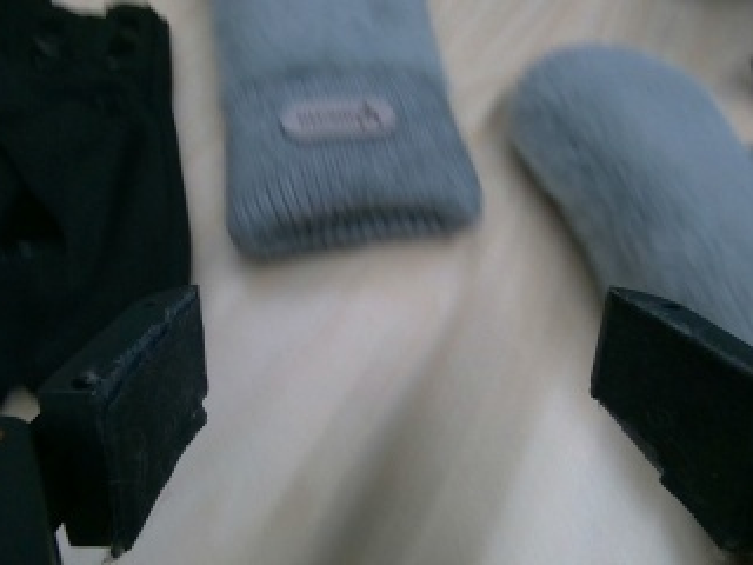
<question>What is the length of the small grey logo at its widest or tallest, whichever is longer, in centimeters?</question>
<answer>4</answer>
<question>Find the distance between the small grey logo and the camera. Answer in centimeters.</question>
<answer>17</answer>
